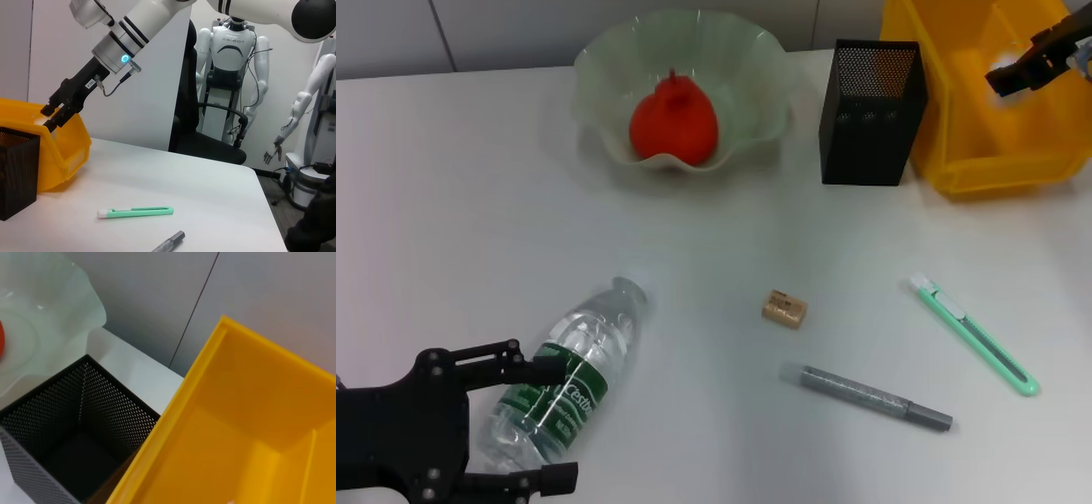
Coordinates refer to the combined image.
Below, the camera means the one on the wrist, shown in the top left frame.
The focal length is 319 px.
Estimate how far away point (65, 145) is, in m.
0.629
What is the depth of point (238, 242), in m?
0.483
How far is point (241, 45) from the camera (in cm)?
230.9
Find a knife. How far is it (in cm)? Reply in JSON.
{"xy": [135, 211], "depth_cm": 50.7}
